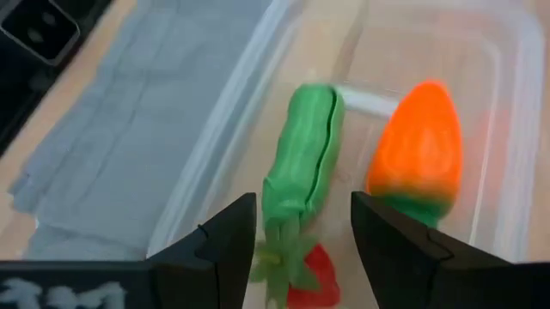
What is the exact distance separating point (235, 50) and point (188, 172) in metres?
0.094

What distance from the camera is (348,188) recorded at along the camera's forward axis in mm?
158

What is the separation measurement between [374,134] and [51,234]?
0.661 ft

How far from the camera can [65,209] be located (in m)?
0.171

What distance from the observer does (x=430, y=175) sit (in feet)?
0.374

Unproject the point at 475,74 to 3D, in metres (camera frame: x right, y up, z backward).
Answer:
(0.122, 0.050, -0.169)

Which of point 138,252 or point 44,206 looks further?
point 44,206

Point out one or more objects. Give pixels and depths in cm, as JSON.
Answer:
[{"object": "green tuft", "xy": [306, 275], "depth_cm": 12.4}, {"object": "green pod", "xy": [300, 163], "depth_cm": 13.8}, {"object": "orange carrot", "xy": [416, 154], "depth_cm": 11.7}]

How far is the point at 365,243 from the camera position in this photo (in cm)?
9.1

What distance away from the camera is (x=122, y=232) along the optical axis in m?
0.155

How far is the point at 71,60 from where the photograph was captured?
23.9 cm

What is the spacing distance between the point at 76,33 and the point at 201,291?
0.905 ft

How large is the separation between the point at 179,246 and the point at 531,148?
7.14 inches

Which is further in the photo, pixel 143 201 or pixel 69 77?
pixel 69 77

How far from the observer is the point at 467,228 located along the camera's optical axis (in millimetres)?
140

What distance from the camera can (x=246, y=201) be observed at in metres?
0.094

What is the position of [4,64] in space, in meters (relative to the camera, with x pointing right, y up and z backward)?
(-0.224, 0.075, -0.228)
